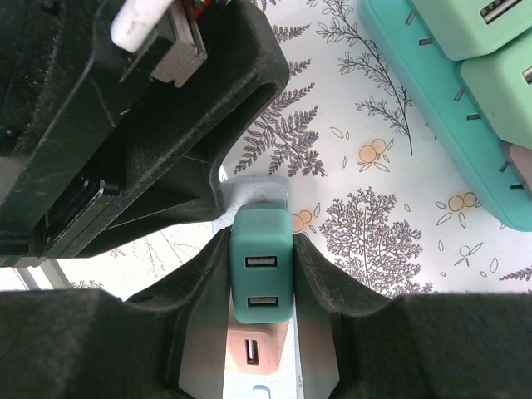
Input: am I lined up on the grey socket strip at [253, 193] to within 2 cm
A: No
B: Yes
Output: B
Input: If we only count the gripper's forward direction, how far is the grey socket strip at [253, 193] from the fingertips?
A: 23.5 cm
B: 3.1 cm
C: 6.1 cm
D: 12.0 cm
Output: B
